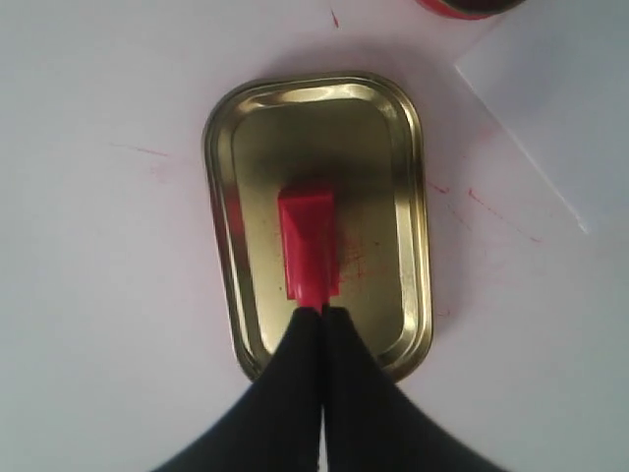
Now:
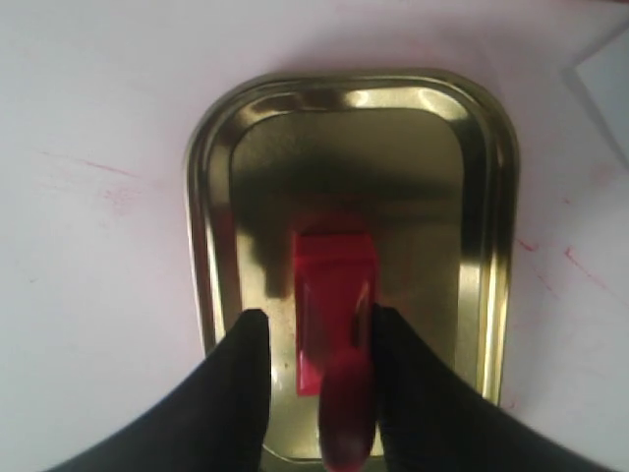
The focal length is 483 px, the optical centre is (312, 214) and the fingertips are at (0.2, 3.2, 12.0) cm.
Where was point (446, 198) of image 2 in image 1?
[379, 158]
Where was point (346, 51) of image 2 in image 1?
[302, 64]
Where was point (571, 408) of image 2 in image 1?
[491, 316]
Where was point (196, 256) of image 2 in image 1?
[213, 208]
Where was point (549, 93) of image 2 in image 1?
[440, 82]
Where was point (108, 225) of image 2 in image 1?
[152, 192]
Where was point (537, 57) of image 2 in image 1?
[428, 59]
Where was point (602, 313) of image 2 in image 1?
[503, 237]
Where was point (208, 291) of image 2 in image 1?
[224, 232]
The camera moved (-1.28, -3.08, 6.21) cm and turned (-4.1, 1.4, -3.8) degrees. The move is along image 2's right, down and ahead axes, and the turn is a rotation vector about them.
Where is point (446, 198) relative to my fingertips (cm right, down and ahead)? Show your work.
In image 1: (379, 158)
Lens distortion: small
Corrected for the turn = (379, 158) rotated by (4.1, -1.4, 3.8) degrees = (372, 127)
Disparity in x = 372 - 446 = -74 px
Pixels from centre = 372 - 312 = 60 px
Depth = (focal length * move right - pixels from centre * move ahead) / disparity = (483 * (-1.28) - 60 * 6.21) / (-74) = (-618.24 - 372.6) / (-74) = -990.84 / (-74) = 13.4 cm
Right of the camera = (x - centre x) * depth / focal length = (446 - 312) * 13.4 / 483 = 3.7 cm
Down from the camera = (y - centre y) * depth / focal length = (198 - 214) * 13.4 / 483 = -0.4 cm
From the fingertips = (right, down, depth) - fingertips = (3.7, -0.4, 13.4) - (0.2, 3.2, 12.0) = (3.5, -3.6, 1.4) cm
Between the fingers? no
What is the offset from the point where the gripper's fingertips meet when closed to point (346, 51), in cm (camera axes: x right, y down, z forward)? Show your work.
In image 1: (302, 64)
Lens distortion: small
Corrected for the turn = (302, 64) rotated by (4.1, -1.4, 3.8) degrees = (301, 24)
Disparity in x = 301 - 346 = -45 px
Pixels from centre = 301 - 312 = -11 px
Depth = (focal length * move right - pixels from centre * move ahead) / disparity = (483 * (-1.28) - (-11) * 6.21) / (-45) = (-618.24 - (-68.31)) / (-45) = -549.93 / (-45) = 12.2 cm
Right of the camera = (x - centre x) * depth / focal length = (346 - 312) * 12.2 / 483 = 0.9 cm
Down from the camera = (y - centre y) * depth / focal length = (51 - 214) * 12.2 / 483 = -4.1 cm
From the fingertips = (right, down, depth) - fingertips = (0.9, -4.1, 12.2) - (0.2, 3.2, 12.0) = (0.7, -7.3, 0.2) cm
Between the fingers? no
